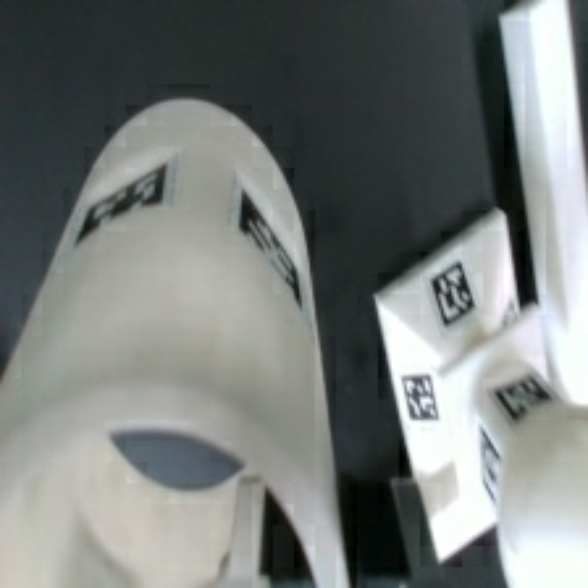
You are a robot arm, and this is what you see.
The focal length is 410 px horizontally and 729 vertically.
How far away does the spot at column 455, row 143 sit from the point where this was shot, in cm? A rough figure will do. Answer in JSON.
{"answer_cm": 26}

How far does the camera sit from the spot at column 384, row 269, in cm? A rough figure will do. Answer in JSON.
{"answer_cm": 27}

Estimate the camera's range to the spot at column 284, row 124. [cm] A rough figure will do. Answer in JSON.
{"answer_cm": 25}

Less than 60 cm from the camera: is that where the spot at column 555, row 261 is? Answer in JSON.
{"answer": true}

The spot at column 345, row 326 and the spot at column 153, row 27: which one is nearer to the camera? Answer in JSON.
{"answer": "spot at column 153, row 27"}

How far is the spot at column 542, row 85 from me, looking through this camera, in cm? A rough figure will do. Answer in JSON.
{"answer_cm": 23}

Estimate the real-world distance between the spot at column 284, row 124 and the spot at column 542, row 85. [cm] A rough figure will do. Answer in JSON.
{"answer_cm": 15}

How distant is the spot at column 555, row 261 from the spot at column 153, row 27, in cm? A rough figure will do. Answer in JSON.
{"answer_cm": 25}

